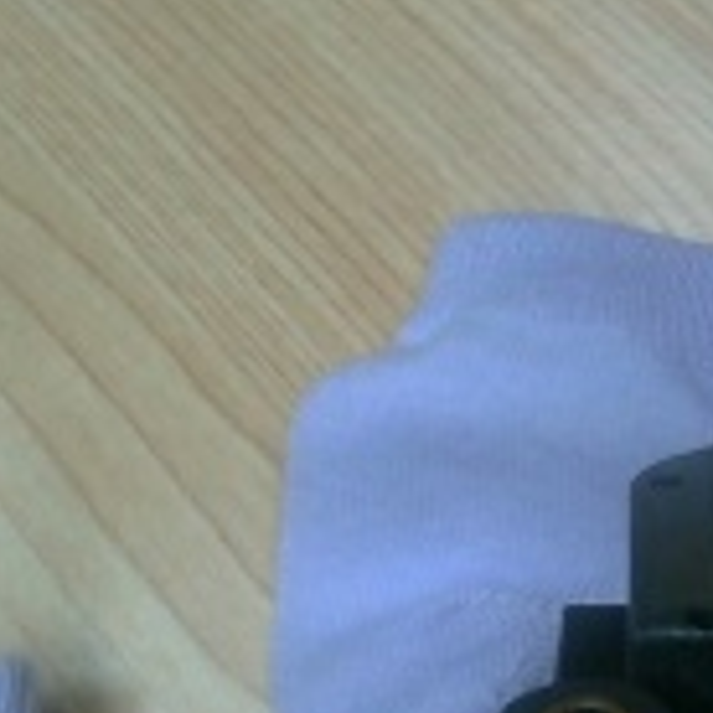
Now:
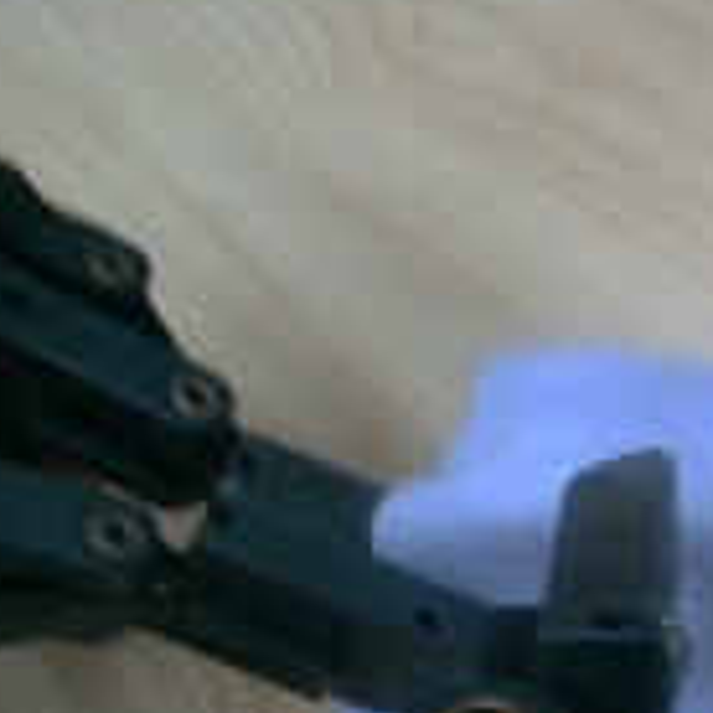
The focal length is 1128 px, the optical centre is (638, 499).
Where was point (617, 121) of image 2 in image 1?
out of view
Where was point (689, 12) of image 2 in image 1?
out of view
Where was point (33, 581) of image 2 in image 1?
moved
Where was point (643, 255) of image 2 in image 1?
out of view
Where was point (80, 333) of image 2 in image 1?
out of view
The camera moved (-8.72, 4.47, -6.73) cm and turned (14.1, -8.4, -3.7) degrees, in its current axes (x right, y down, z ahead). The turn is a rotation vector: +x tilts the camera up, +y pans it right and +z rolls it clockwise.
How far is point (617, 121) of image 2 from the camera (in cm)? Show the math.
Match in image 1: out of view, so can't triangulate
Depth ≈ 26.6 cm
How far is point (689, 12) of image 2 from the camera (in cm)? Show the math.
Match in image 1: out of view, so can't triangulate
Depth ≈ 28.5 cm
